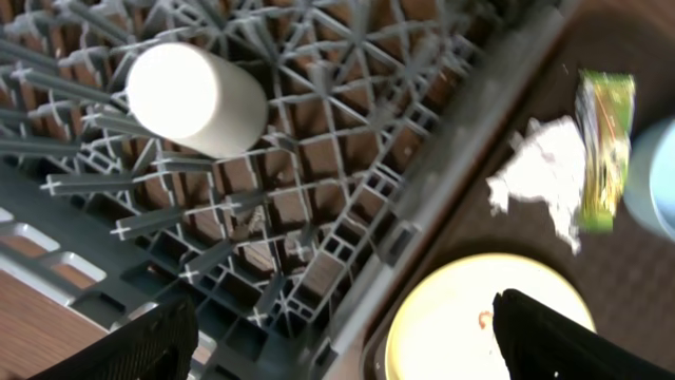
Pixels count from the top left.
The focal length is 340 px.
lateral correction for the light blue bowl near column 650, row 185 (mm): right: 252
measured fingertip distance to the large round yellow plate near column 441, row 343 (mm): 260
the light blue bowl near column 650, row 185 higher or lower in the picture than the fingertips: higher
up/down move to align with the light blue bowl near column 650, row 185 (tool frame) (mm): down: 45
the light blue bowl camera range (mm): 274
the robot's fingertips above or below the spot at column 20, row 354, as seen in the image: above
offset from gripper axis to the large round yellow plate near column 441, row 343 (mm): right: 93; down: 192
